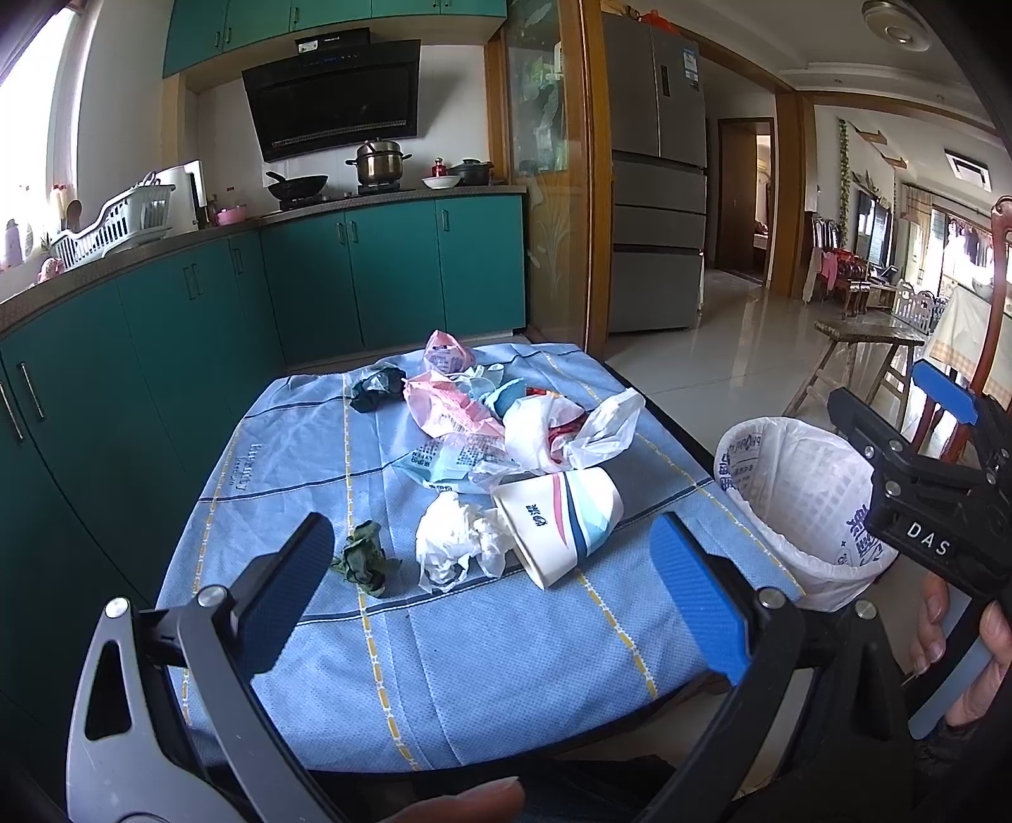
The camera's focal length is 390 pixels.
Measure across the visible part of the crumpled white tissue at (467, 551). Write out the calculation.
True span ≈ 6.9 cm
Endpoints: (416, 530), (505, 567)
Span in pixels = sqrt((505 - 416)^2 + (567 - 530)^2) = 96 px
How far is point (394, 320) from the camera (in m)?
1.816
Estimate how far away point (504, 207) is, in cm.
168.2
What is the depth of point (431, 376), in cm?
37.4
